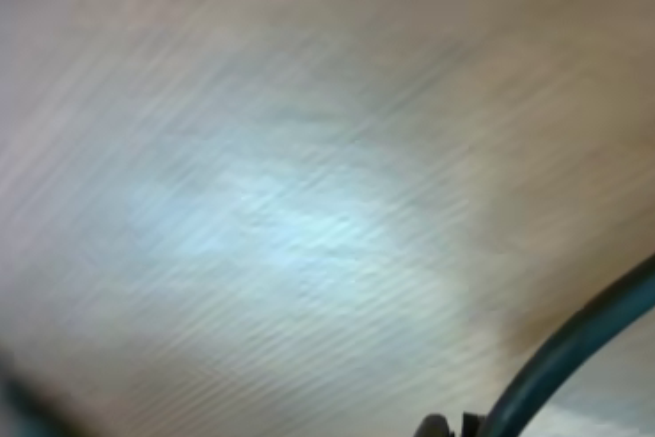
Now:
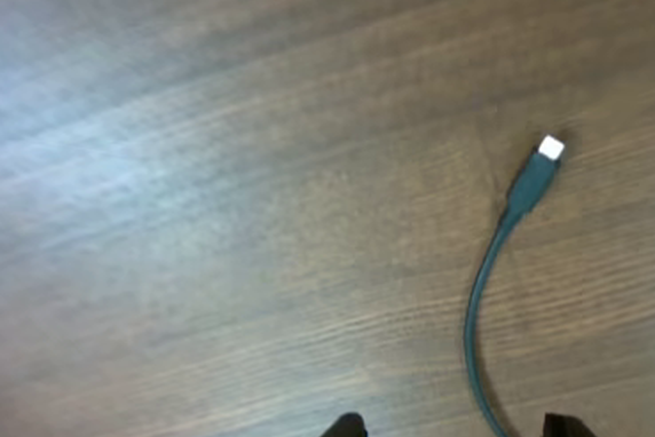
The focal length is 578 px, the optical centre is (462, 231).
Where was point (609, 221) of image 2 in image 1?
out of view
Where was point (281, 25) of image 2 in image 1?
out of view
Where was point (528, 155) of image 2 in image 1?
out of view
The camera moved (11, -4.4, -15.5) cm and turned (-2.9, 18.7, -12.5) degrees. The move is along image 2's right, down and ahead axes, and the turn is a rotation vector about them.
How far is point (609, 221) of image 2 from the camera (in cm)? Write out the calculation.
Same point in image 1: out of view, so can't triangulate
Depth ≈ 23.3 cm
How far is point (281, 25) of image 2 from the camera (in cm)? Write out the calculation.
Same point in image 1: out of view, so can't triangulate
Depth ≈ 21.3 cm
